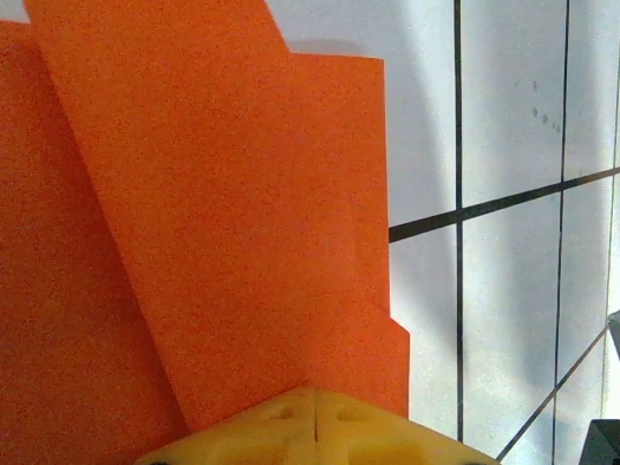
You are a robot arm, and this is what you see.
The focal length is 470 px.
With point (71, 285) as zero, what's the depth of point (615, 338)? Report lengths in cm. 4.6
What's the z-distance of point (446, 392) from the camera? Report lengths in cm. 14.5
Of the two, point (345, 23) and point (456, 77), which one is farther back? point (456, 77)
For this image, determine the depth of point (560, 209). Report lengths in cm. 21.4
How far from the camera would you say point (451, 453) is? Report lengths in cm. 6.7
